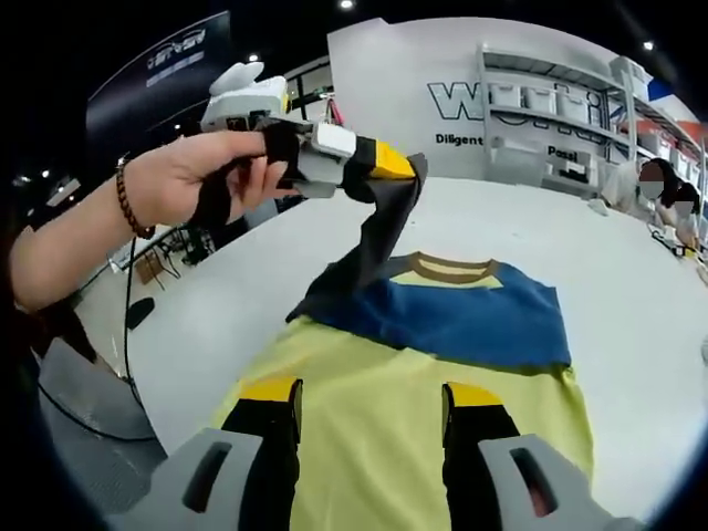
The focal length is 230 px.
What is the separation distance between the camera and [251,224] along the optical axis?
2231 mm

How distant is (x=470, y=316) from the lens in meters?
0.244

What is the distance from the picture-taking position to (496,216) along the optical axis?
1.676ft

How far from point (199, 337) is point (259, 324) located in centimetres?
10.5

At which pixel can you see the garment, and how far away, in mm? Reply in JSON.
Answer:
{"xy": [441, 332], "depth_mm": 232}

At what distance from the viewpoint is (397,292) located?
11.71 inches

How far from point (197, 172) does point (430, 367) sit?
258 millimetres

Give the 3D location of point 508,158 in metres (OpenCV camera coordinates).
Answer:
(1.130, -0.954, 1.454)

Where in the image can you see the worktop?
(620, 277)

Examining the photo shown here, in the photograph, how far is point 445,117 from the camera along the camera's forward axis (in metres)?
2.010

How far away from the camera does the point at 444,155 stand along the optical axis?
226.5 cm

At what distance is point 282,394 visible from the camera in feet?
0.284

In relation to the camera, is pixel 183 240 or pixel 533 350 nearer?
pixel 533 350

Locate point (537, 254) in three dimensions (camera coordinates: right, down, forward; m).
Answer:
(0.308, -0.041, 0.343)

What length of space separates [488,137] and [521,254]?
5.796 ft

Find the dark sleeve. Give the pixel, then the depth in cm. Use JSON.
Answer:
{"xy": [370, 249], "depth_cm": 21.6}

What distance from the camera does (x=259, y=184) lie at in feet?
0.465

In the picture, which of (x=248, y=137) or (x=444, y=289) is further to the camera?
(x=444, y=289)

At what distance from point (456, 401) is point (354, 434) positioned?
118mm

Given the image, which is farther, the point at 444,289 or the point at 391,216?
the point at 444,289
